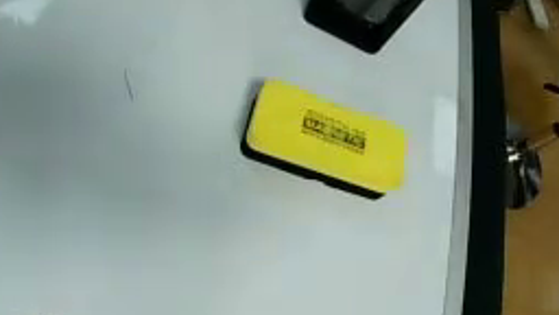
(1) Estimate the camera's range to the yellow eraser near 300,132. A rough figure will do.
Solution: approximately 30 cm
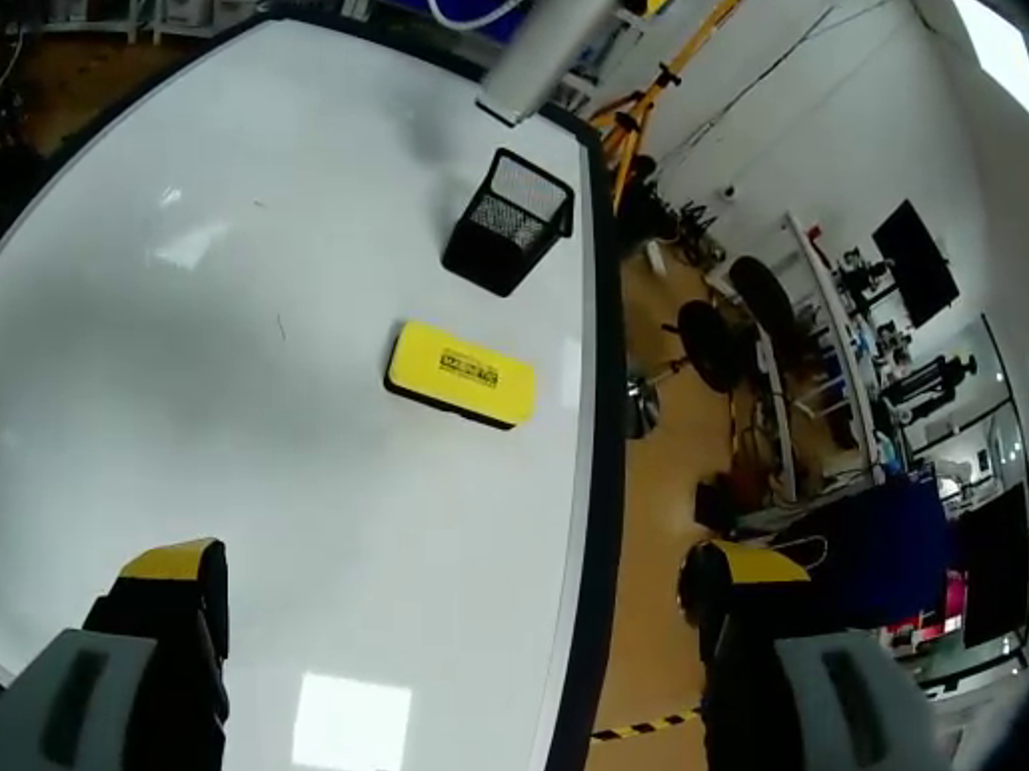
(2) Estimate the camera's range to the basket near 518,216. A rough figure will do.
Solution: approximately 30 cm
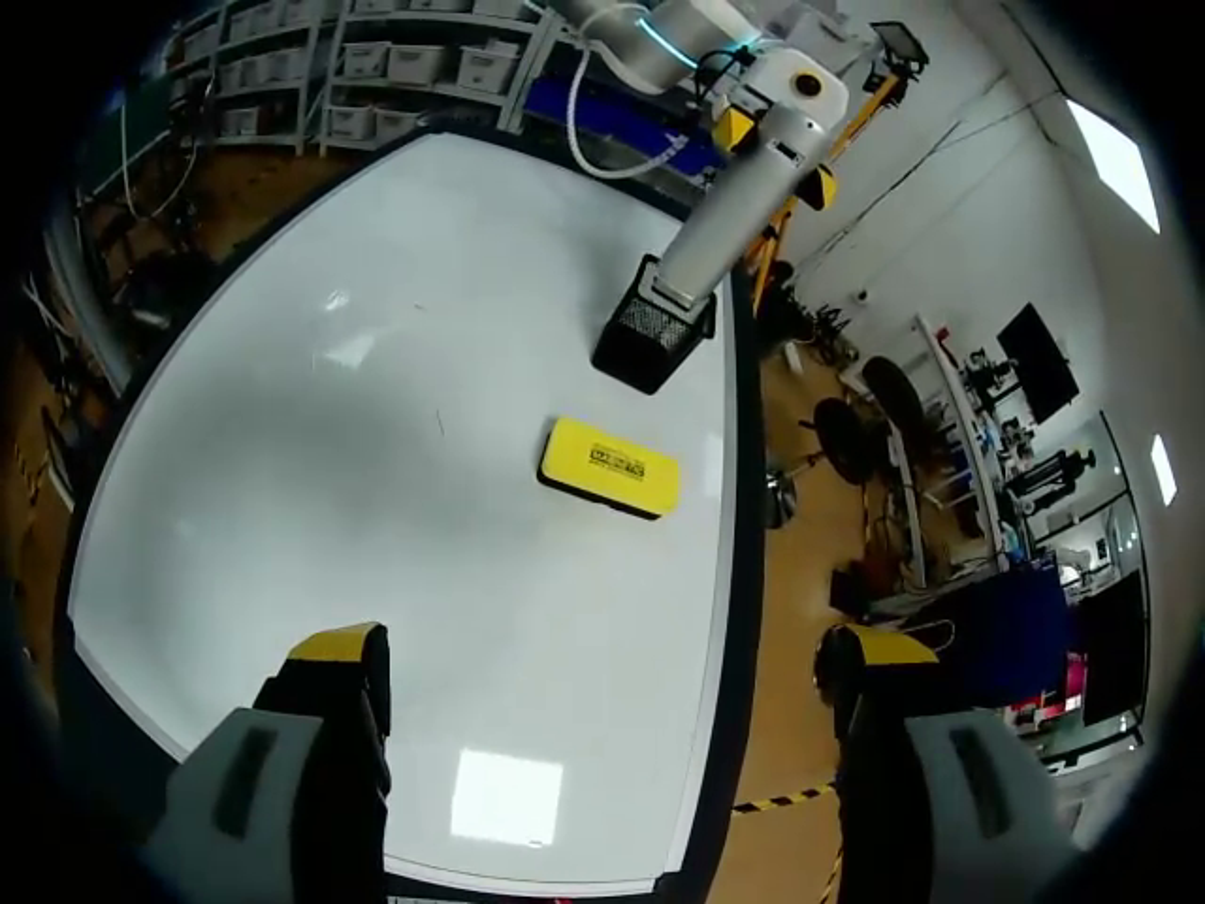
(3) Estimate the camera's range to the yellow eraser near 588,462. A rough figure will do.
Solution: approximately 30 cm
